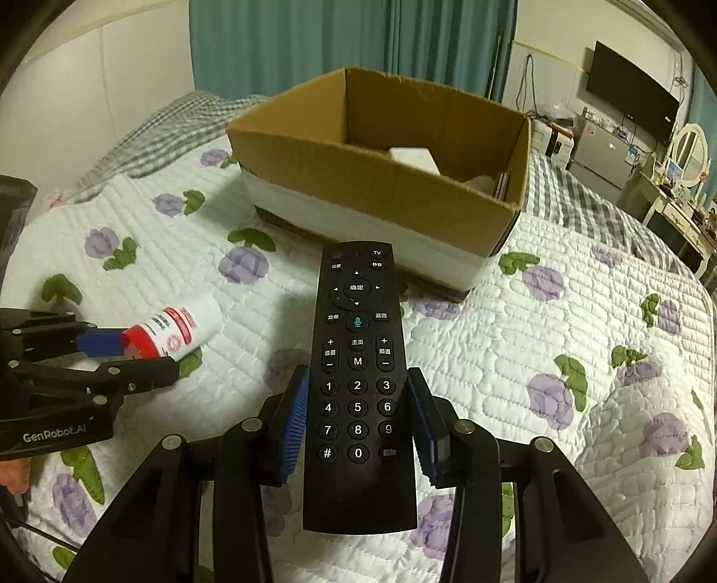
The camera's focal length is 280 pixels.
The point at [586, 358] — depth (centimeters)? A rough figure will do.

17 centimeters

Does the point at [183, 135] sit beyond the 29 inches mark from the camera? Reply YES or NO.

NO

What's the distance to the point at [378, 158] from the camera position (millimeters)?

139 millimeters

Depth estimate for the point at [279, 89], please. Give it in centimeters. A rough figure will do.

102 centimeters

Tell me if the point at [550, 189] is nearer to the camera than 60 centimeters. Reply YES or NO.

YES

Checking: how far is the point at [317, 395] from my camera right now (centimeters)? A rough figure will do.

11 centimeters

